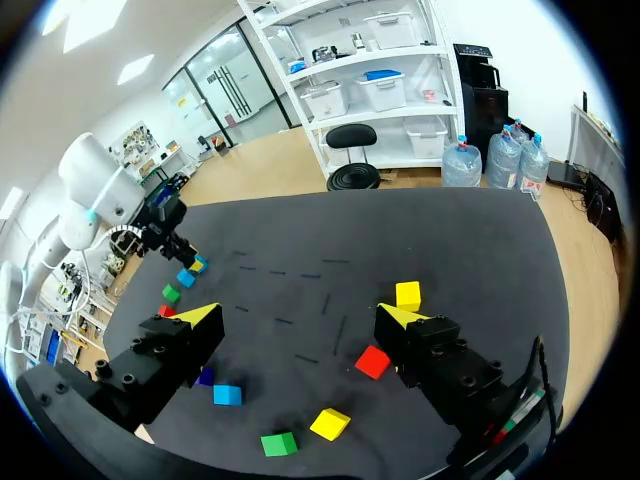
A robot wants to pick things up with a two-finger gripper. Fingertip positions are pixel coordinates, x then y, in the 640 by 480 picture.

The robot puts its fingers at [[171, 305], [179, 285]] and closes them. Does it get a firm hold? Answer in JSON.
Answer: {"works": true}

